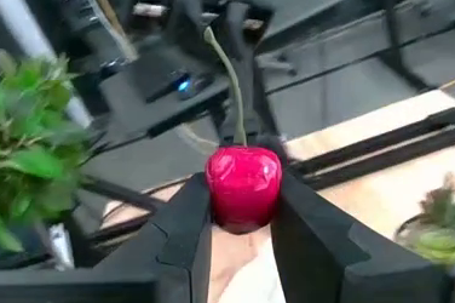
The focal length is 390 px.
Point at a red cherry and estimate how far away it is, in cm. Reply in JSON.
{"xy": [243, 171], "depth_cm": 9.4}
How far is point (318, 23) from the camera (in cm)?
124.0
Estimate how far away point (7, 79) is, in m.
0.397
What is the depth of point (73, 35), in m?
3.727
